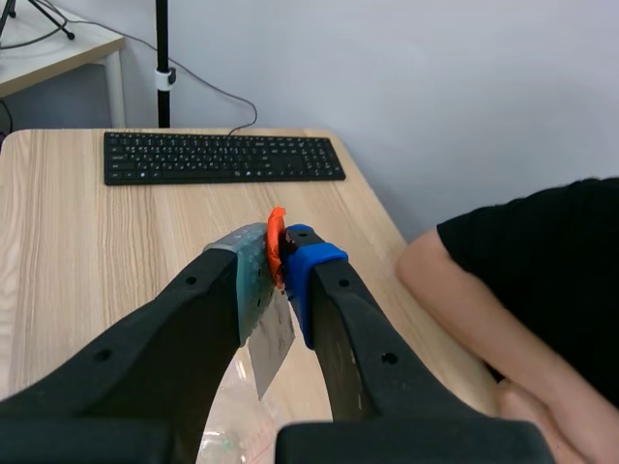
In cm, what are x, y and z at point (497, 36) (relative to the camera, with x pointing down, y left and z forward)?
(-32.0, -30.0, 61.7)

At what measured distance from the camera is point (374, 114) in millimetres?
770

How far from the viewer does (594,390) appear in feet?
1.465

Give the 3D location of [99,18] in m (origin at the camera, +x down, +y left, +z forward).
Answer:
(-0.483, 0.494, 0.852)

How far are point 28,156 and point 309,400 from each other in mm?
549

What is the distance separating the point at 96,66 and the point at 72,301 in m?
0.664

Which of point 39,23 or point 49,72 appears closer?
point 49,72

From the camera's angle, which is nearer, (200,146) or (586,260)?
(586,260)

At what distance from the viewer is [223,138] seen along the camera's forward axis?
2.278 ft

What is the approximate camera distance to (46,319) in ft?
1.393

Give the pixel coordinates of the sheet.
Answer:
(271, 339)

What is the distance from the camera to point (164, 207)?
0.575 m

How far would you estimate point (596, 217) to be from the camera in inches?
17.85

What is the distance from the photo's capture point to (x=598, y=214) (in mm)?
453

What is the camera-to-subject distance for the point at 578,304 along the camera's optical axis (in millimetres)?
459

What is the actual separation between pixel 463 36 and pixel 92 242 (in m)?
0.662

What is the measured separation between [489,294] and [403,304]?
12.3cm

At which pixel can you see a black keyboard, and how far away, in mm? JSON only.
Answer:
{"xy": [223, 156], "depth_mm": 666}

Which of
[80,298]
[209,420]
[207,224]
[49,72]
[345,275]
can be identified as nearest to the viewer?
[345,275]
